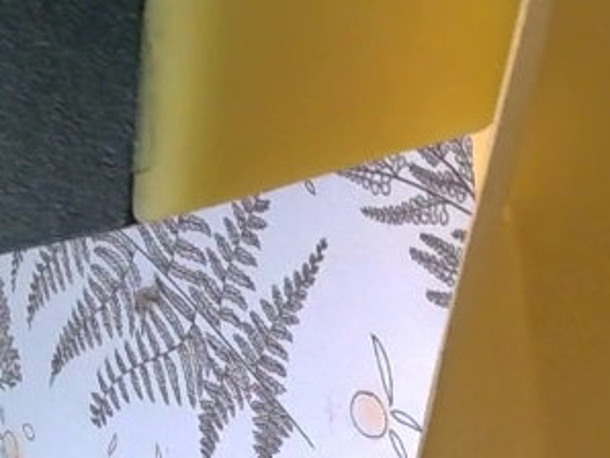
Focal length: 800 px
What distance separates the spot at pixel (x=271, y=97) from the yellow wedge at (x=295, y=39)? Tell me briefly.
Just about 0.2 inches.
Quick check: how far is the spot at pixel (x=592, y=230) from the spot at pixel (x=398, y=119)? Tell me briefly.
Straight line: 1.3 inches.
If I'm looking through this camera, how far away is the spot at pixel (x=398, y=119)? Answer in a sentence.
I'd say 3.1 inches.
